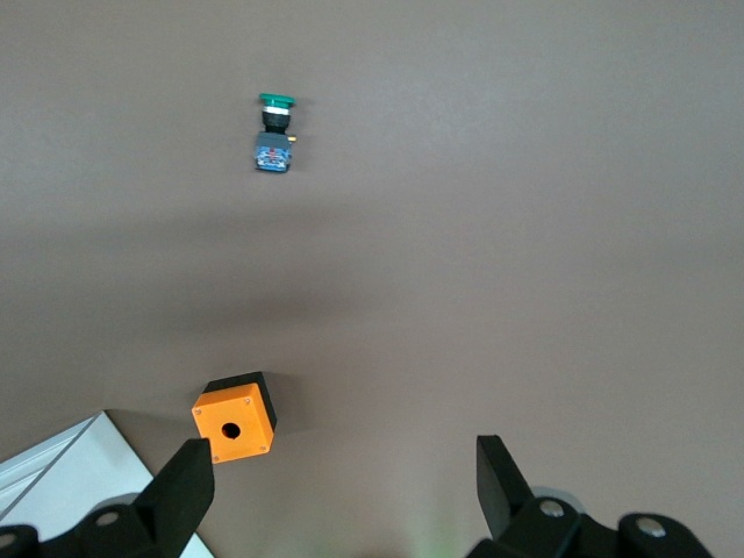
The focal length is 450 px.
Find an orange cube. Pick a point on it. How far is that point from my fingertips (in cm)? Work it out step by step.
Where the fingertips would meet: at (345, 444), depth ≈ 16.4 cm
Orange cube: at (234, 417), depth ≈ 51.7 cm
Ahead = object depth - fingertip depth = 51.7 - 16.4 = 35.3 cm
Right of the fingertips ≈ -15.1 cm
Down from the fingertips ≈ 9.8 cm
Total distance = sqrt(ahead^2 + right^2 + down^2) = sqrt(35.3^2 + (-15.1)^2 + 9.8^2) = 39.6 cm
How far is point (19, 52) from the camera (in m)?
0.466
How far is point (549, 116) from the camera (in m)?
0.503
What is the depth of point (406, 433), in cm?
60.7
